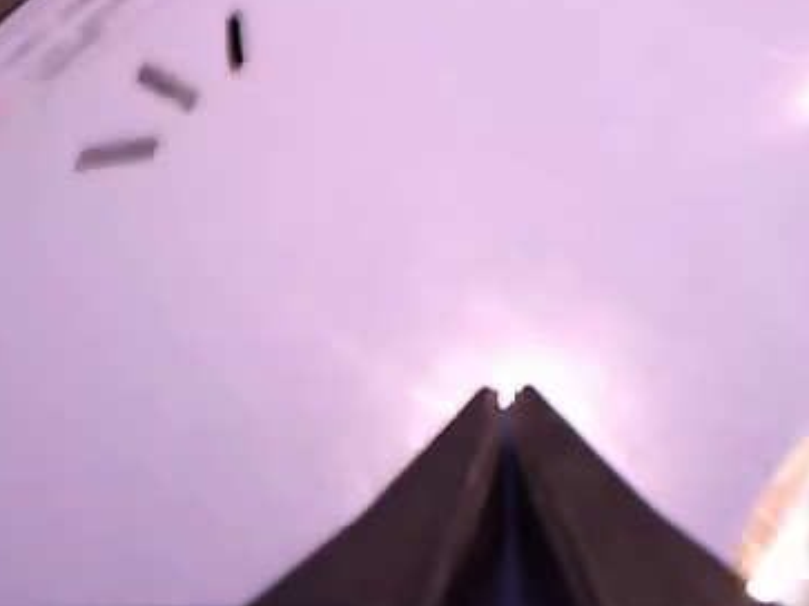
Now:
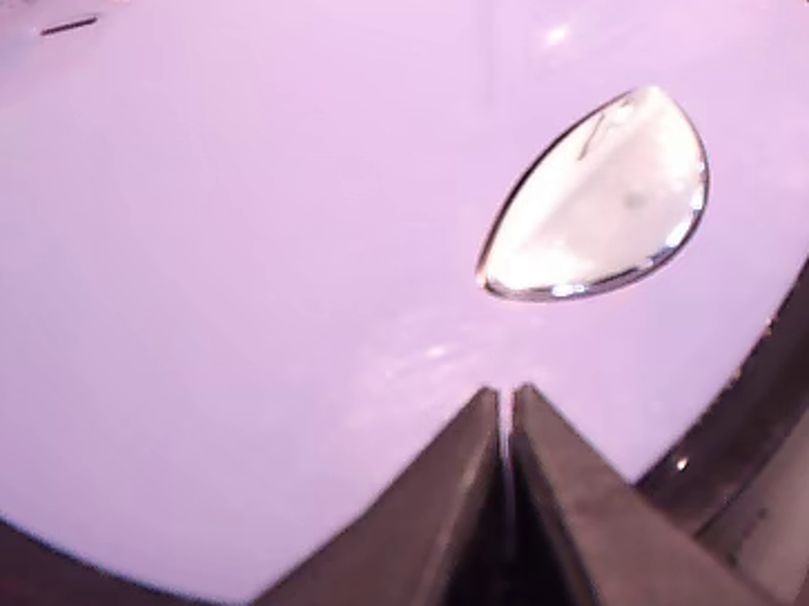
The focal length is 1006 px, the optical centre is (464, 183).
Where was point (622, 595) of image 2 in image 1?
on the gripper
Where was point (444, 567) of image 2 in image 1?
on the gripper
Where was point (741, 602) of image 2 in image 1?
on the gripper
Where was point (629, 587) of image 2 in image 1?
on the gripper
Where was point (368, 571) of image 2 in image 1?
on the gripper
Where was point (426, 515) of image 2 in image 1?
on the gripper
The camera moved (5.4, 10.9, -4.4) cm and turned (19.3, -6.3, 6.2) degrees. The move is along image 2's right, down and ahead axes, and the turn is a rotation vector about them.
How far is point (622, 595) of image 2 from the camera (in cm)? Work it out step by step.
In image 1: it moves with the camera, so can't triangulate
Depth by eye ≈ 8.1 cm
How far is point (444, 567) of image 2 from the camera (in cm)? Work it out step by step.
In image 1: it moves with the camera, so can't triangulate
Depth by eye ≈ 8.7 cm
